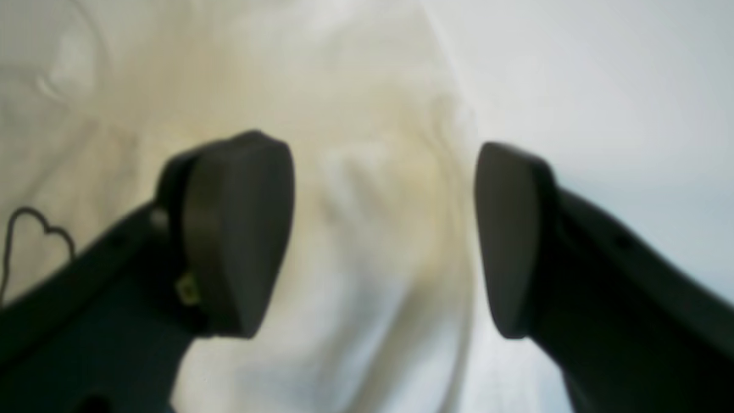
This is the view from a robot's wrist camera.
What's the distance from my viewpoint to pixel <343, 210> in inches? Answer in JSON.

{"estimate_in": 7.1}

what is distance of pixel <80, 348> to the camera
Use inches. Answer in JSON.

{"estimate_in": 2.5}

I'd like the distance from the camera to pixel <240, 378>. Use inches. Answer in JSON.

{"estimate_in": 7.3}

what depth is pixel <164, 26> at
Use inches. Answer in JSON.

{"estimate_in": 8.8}

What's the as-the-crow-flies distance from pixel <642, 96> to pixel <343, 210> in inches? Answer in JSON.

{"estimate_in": 4.4}

